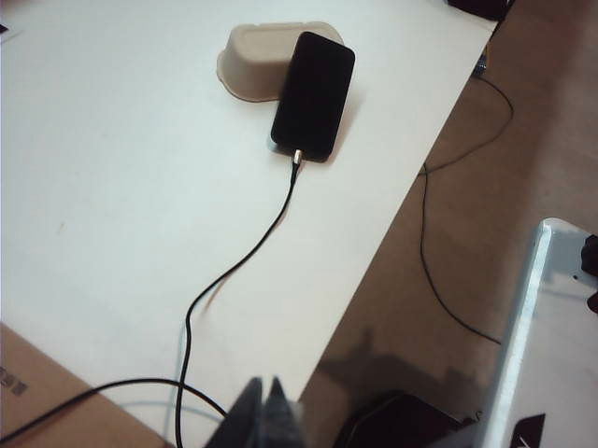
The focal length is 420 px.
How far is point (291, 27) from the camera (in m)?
0.590
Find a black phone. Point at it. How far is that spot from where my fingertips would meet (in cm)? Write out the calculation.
Where the fingertips would meet: pixel (265, 394), depth: about 9.5 cm
Black phone: pixel (320, 65), depth: about 54.9 cm
Forward = object depth - fingertip depth = 54.9 - 9.5 = 45.4 cm
Right of the fingertips: about 2.7 cm
Down from the fingertips: about -24.4 cm
Distance = sqrt(forward^2 + right^2 + down^2) = sqrt(45.4^2 + 2.7^2 + (-24.4)^2) = 51.6 cm
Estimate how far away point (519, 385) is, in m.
0.434
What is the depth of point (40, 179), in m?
0.457
